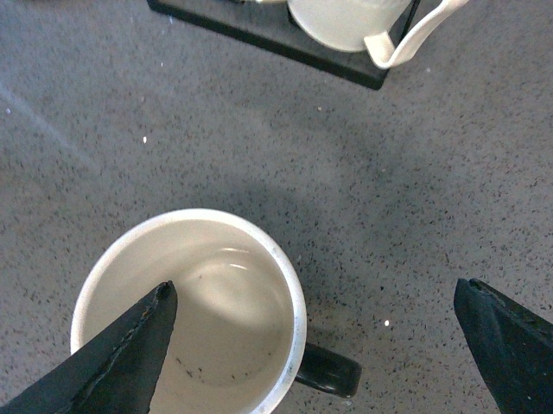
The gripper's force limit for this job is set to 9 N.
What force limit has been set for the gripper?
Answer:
9 N
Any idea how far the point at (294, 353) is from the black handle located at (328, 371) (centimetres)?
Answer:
2.7 cm.
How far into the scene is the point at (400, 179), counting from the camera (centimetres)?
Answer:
26.0 cm.
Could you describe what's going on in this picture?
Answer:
A pale cup with a dark handle sits on a speckled grey surface, seen from above between two dark gripper fingers. At the top edge, part of a white vessel with a white handle rests on a flat black base.
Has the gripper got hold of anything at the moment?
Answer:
No, its fingers are spread apart and nothing appears to be gripped between them.
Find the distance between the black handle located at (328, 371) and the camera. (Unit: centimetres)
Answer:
15.2 cm.
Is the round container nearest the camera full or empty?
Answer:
It looks empty, apart from a few tiny specks.
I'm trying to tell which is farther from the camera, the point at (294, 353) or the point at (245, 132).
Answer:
The point at (245, 132).
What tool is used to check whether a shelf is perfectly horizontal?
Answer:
A spirit level
